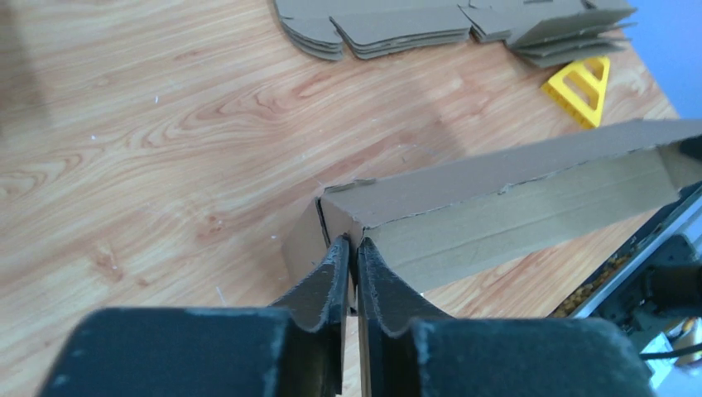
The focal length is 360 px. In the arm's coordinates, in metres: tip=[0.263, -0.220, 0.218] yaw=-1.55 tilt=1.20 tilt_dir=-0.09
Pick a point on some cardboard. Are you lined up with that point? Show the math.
Cardboard: pixel (454, 217)
Going straight down, the gripper lands at: (296, 279)
Gap right in the picture ≈ 0.068 m
Gap up in the picture ≈ 0.024 m
Picture right, in the arm's axes = (cos(yaw), sin(yaw)) = (cos(-1.55), sin(-1.55)) = (0.021, -1.000)
Picture up, in the arm's axes = (-sin(yaw), cos(yaw)) = (1.000, 0.021)
Move = gap right × picture right + gap up × picture up = 0.068 × (0.021, -1.000) + 0.024 × (1.000, 0.021) = (0.025, -0.067) m
Goal = tip + move = (0.263, -0.220) + (0.025, -0.067) = (0.288, -0.287) m
Distance to move = √(0.025² + (-0.067)²) = 0.072 m
Lined up (within 0.02 m)? 0.072 ≥ 0.02, so no
